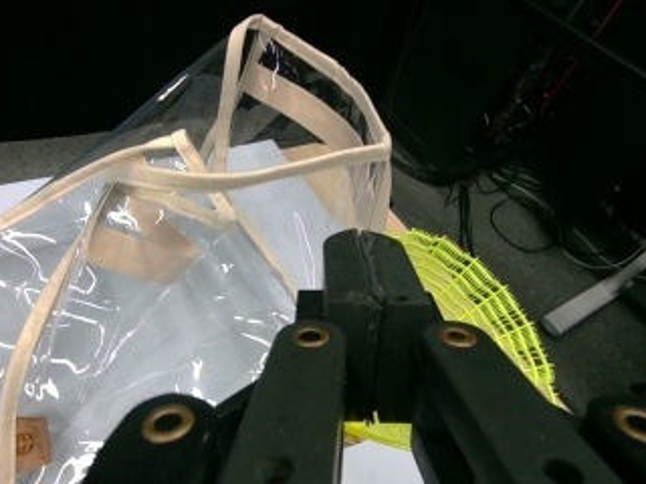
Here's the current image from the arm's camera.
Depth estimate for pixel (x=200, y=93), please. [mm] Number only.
341

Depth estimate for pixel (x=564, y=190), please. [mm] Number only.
1634

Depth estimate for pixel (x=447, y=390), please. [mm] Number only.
64

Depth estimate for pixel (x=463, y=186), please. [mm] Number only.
1684

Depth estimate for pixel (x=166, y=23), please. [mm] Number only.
1123

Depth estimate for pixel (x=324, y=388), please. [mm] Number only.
62

